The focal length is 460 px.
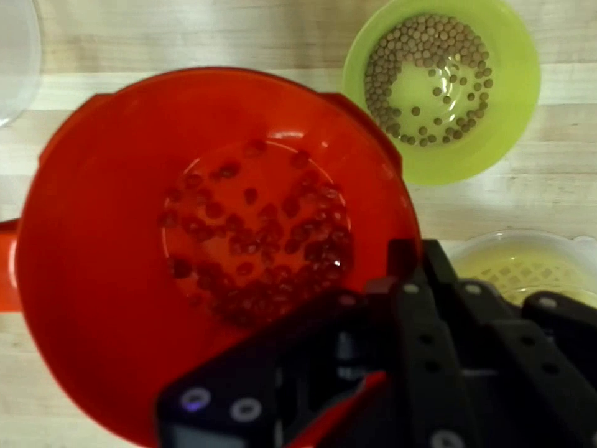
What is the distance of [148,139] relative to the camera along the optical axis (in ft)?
0.60

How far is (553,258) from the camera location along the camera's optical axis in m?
0.34

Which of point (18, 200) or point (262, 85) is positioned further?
point (18, 200)

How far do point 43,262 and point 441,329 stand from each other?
0.459ft

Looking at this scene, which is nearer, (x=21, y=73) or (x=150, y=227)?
(x=150, y=227)

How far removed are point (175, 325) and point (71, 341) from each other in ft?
0.14

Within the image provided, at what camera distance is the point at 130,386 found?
0.18m

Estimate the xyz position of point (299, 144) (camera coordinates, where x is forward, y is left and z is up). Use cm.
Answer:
(19.4, -0.1, 3.4)

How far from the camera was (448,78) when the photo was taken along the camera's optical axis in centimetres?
30.5

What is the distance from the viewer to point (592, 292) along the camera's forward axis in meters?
0.34

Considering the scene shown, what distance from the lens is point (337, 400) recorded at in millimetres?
117

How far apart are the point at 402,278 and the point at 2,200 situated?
0.39 metres

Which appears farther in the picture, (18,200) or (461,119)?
(18,200)

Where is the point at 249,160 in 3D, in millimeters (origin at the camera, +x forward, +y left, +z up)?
(202, 21, 28)

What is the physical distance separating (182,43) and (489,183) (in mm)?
245

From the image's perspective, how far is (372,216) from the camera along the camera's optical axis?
188 mm

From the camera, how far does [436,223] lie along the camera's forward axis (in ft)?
1.16

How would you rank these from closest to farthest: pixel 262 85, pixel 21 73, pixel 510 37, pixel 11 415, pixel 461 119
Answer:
pixel 262 85
pixel 510 37
pixel 461 119
pixel 21 73
pixel 11 415

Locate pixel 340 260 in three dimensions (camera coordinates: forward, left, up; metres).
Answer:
(0.208, -0.019, -0.017)

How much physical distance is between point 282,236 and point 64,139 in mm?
92

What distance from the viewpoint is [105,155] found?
6.96 inches

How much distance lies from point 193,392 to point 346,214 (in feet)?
0.42

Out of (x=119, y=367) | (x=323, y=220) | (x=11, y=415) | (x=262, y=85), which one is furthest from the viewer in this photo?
(x=11, y=415)
